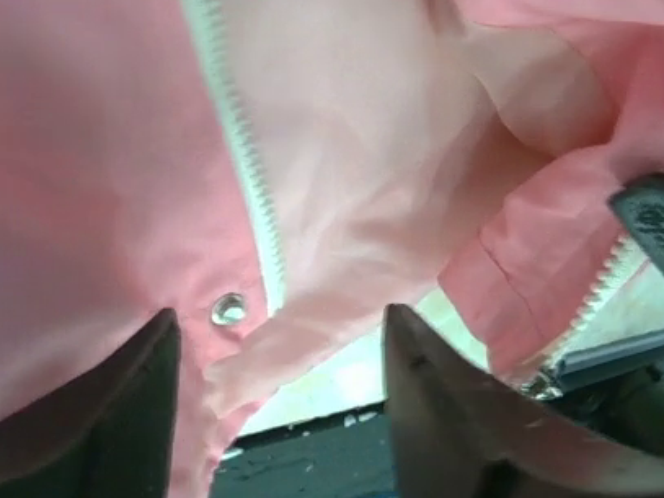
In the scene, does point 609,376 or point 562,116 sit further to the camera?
point 609,376

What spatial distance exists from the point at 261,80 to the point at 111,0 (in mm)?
40

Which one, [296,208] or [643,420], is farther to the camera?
[643,420]

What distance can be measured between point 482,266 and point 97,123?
0.116 m

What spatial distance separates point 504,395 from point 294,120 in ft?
0.299

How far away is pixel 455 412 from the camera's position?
96mm

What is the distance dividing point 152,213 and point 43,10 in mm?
57

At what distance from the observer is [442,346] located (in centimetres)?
12.6

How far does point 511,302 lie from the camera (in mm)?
198

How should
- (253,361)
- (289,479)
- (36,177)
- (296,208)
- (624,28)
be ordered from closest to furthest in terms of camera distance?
(36,177) < (624,28) < (296,208) < (253,361) < (289,479)

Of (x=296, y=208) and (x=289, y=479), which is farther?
(x=289, y=479)

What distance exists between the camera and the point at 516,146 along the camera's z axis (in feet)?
0.736

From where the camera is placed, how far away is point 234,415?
0.225 m

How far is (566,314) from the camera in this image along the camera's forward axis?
0.181 meters

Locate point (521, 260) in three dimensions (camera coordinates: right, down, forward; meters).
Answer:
(0.051, 0.003, 0.194)

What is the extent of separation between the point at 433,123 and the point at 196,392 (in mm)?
101

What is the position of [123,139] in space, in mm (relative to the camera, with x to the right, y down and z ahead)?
(-45, -24, 149)

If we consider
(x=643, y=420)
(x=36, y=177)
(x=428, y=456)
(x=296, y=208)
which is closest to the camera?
(x=428, y=456)

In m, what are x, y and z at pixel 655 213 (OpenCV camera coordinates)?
(0.069, -0.008, 0.156)

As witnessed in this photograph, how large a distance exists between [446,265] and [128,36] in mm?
124

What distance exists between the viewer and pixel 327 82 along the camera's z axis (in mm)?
167

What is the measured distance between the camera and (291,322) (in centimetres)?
21.7

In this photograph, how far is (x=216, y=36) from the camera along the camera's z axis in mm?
145
